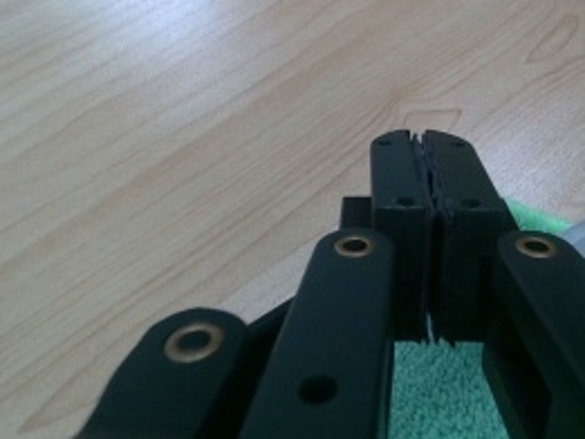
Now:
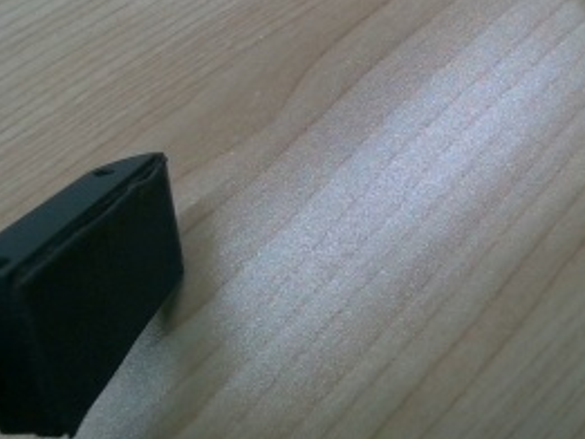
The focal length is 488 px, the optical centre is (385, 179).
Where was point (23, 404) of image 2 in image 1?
on the gripper
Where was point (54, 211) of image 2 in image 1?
on the gripper
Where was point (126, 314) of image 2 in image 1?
on the gripper
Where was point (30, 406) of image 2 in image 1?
on the gripper
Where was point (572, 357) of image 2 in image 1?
out of view
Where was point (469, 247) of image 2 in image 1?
out of view
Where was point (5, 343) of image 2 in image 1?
on the gripper
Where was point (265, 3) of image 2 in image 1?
out of view
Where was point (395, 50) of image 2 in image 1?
out of view
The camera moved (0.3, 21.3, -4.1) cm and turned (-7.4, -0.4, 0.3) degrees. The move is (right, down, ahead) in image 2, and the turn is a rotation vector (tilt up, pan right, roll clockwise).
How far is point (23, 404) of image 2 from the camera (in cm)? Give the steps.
Match in image 1: it moves with the camera, so can't triangulate
Depth by eye ≈ 5.7 cm
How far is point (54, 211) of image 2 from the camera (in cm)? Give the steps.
Match in image 1: it moves with the camera, so can't triangulate
Depth by eye ≈ 6.3 cm
